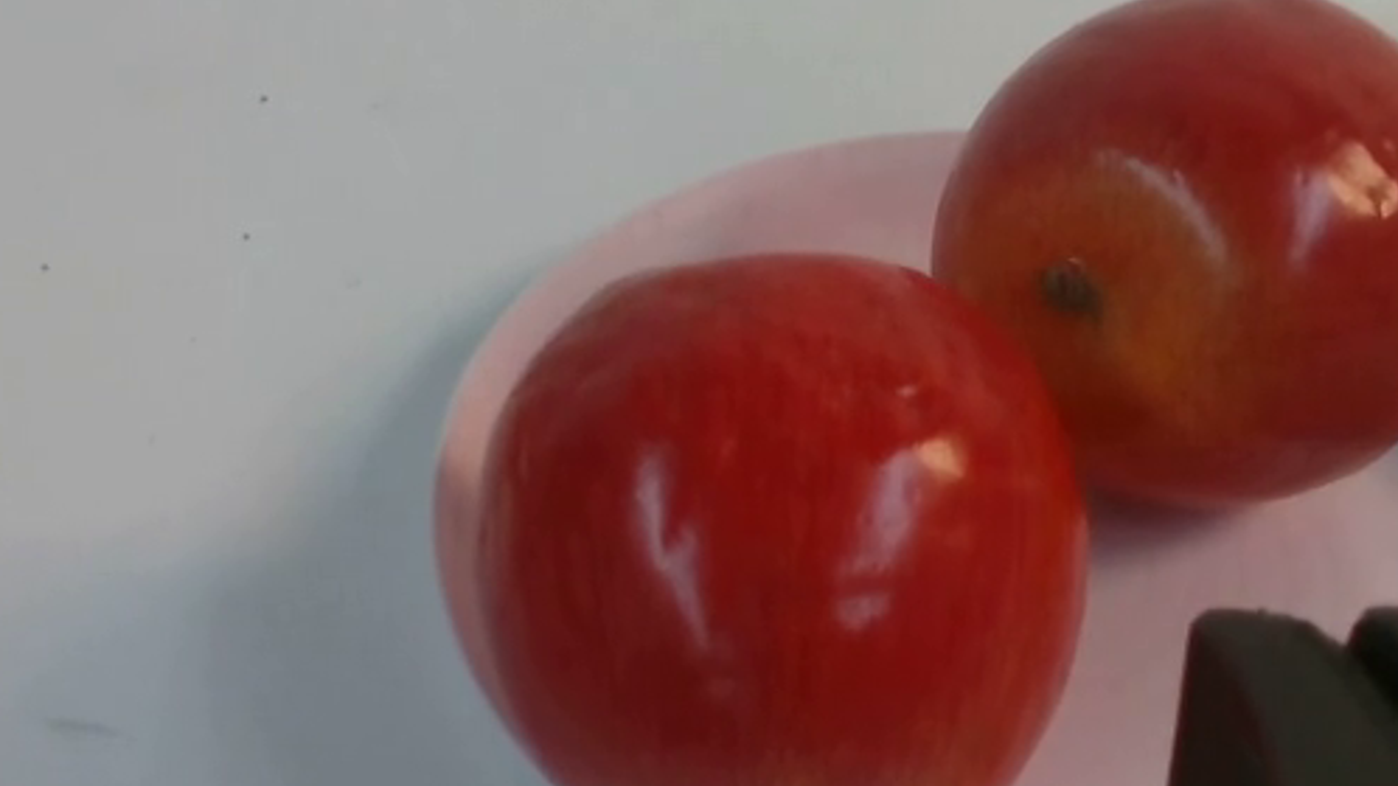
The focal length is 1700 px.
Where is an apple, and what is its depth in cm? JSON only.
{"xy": [784, 526], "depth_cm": 19.1}
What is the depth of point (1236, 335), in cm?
23.3
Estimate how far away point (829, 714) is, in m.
0.193
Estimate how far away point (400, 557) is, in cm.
28.8
